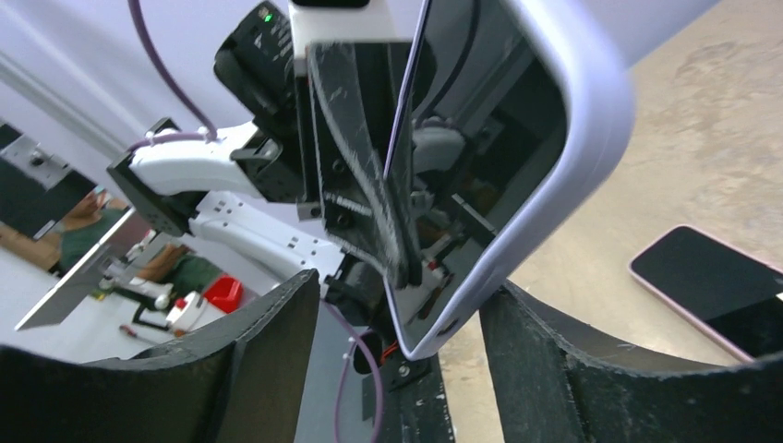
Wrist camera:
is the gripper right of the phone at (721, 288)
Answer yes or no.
No
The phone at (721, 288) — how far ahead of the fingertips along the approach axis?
Approximately 11.1 centimetres.
